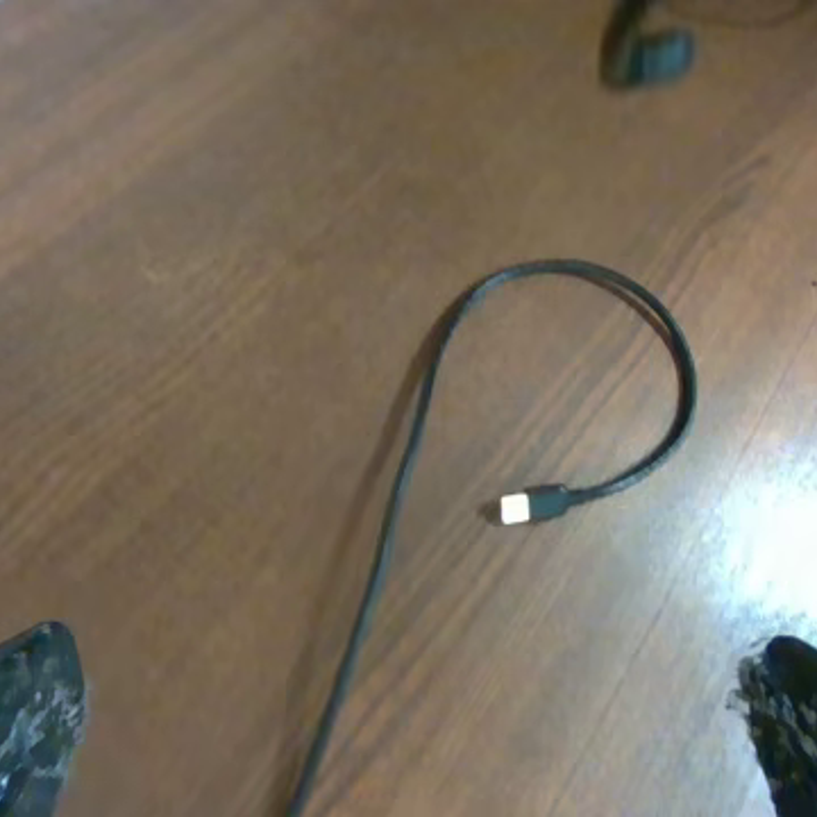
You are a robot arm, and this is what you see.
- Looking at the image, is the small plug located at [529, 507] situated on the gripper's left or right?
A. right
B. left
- A
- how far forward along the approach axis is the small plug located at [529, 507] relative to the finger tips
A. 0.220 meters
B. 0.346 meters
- A
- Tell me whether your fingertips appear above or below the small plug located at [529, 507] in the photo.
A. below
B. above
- A
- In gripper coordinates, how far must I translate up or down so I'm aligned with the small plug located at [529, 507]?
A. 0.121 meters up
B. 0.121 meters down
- B
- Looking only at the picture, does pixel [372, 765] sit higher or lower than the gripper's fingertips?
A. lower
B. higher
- A
